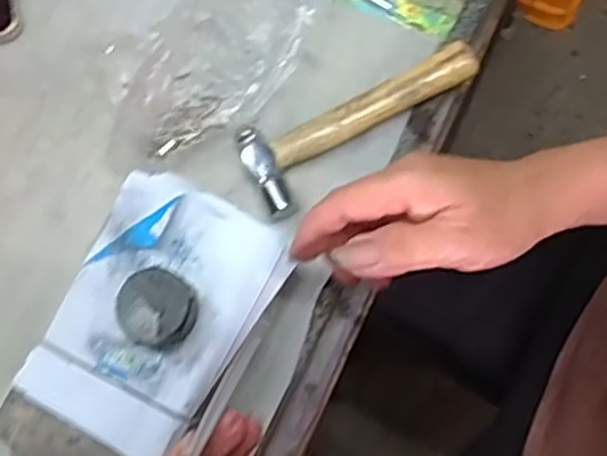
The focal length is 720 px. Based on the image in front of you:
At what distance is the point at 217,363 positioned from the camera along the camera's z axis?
1.267 feet

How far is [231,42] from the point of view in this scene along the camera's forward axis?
1.556 ft

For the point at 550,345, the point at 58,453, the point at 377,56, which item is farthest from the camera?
the point at 550,345

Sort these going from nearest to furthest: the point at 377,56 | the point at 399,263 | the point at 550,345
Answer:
the point at 399,263 → the point at 377,56 → the point at 550,345

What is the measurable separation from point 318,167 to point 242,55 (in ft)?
0.316

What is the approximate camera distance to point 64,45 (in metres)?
0.480

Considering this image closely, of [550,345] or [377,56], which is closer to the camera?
[377,56]

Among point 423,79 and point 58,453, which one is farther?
point 423,79

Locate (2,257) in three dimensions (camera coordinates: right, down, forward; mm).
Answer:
(-181, 17, 452)

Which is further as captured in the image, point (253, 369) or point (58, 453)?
point (253, 369)

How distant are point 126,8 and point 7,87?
0.092 meters

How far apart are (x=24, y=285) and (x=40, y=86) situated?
13.1 cm

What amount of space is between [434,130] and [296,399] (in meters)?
0.185

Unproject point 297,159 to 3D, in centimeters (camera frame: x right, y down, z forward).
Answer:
(-0.4, -4.2, 43.9)

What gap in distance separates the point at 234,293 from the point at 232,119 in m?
0.123

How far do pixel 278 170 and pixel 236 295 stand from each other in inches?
3.42

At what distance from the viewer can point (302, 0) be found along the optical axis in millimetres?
468

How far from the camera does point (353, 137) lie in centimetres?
44.0

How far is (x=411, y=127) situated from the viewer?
44.7 centimetres

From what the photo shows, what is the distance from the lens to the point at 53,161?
46.7cm

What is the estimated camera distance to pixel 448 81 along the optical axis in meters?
0.435

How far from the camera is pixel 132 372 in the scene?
15.35 inches

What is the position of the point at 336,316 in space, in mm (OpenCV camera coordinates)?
(20, 52, 430)
